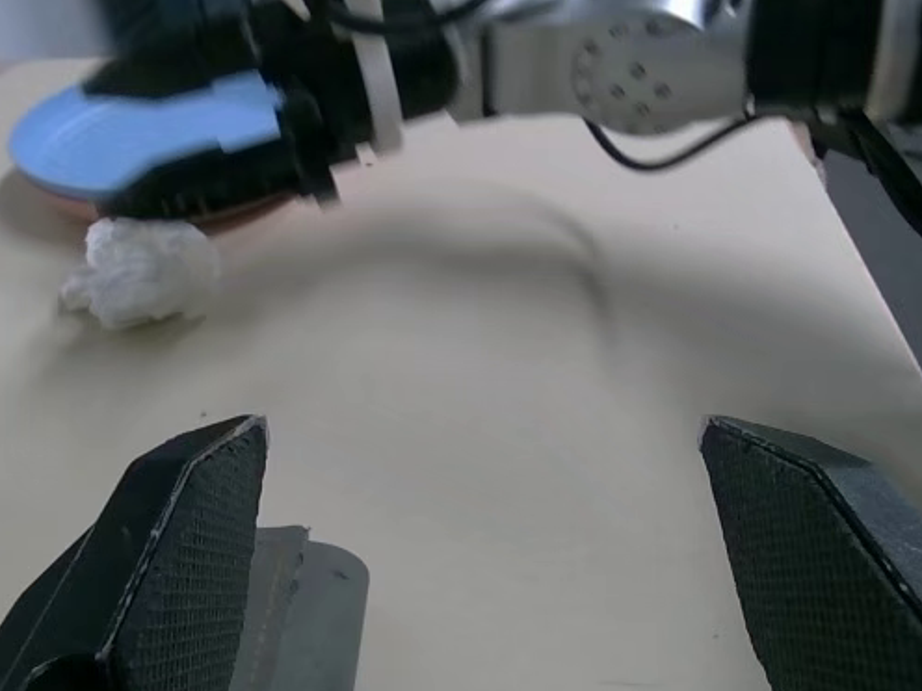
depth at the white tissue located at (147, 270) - 30.3 cm
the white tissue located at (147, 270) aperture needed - 4.4 cm
